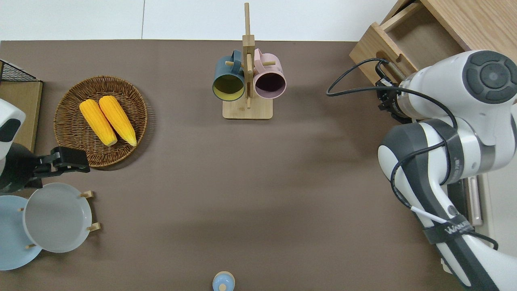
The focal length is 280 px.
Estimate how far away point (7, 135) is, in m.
0.347
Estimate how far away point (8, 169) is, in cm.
36.4
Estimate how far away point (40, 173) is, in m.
0.434
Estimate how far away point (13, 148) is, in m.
0.381
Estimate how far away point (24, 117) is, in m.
0.357
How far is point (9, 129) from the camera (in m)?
0.346
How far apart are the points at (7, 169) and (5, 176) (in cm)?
0.9
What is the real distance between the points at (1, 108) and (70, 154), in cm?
12.1
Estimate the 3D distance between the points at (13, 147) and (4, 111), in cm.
6.6
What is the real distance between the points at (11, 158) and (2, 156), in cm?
2.7
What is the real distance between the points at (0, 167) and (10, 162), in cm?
2.1
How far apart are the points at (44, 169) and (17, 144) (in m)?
0.050
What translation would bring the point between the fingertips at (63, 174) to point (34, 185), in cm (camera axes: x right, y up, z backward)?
-3.7, -1.7, 2.2
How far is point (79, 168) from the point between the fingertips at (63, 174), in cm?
5.7
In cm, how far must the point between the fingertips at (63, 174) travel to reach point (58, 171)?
7.9
